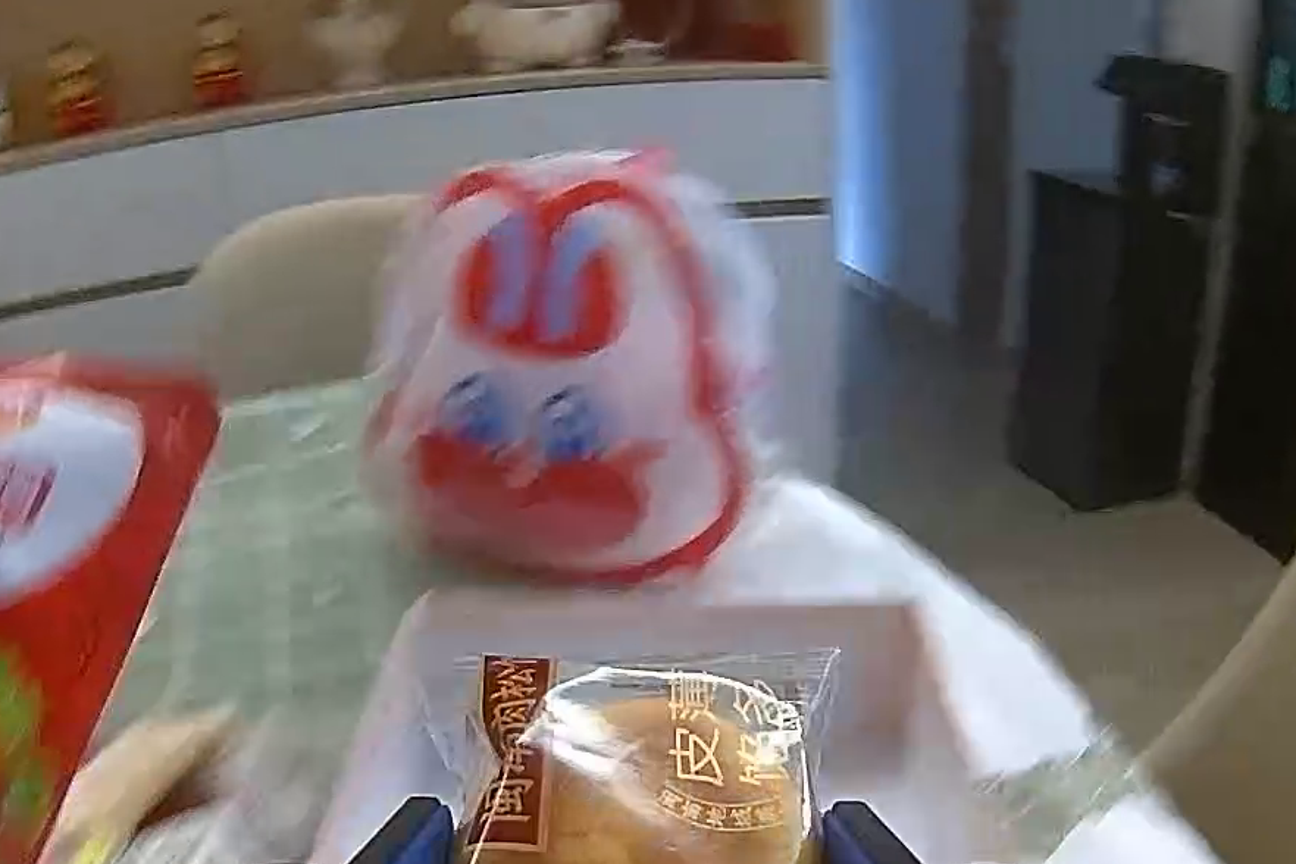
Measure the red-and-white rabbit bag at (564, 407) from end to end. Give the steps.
Physical size ≈ 20.4 cm
Edges: (549, 576), (587, 154)
Size in the image = sqrt((587 - 549)^2 + (576 - 154)^2) = 424 px
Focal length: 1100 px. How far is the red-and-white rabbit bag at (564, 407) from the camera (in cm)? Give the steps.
Distance = focal length * physical size / size in the image = 1100 * 20.4 / 424 = 52.9 cm
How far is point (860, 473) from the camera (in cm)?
247.0
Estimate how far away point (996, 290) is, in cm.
299.7
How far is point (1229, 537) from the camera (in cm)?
217.0
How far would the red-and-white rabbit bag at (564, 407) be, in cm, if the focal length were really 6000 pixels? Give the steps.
Distance = focal length * physical size / size in the image = 6000 * 20.4 / 424 = 288.7 cm
